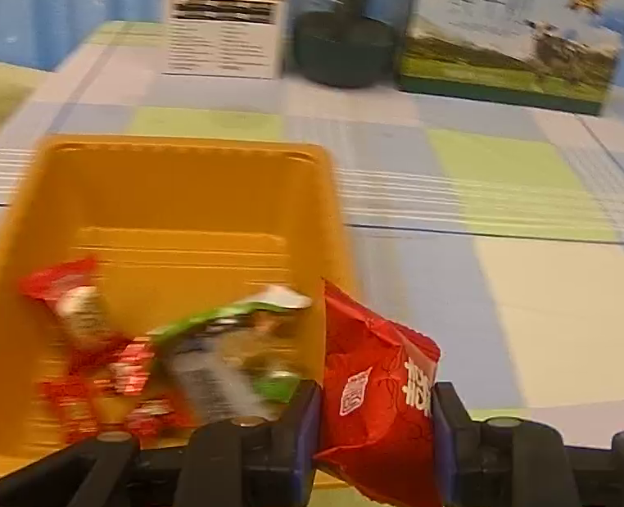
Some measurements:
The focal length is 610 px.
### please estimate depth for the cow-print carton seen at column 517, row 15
Around 63.6 centimetres.

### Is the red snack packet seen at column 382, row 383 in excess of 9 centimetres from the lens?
Yes.

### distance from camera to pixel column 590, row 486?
Around 8.7 centimetres.

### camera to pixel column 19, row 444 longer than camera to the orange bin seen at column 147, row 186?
No.

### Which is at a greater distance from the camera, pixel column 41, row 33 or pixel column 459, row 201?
Pixel column 41, row 33.

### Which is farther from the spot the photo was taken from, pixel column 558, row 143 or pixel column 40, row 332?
Pixel column 558, row 143.

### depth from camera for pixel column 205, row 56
Around 65.6 centimetres.

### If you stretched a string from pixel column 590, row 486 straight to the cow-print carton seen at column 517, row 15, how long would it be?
Around 65.9 centimetres.

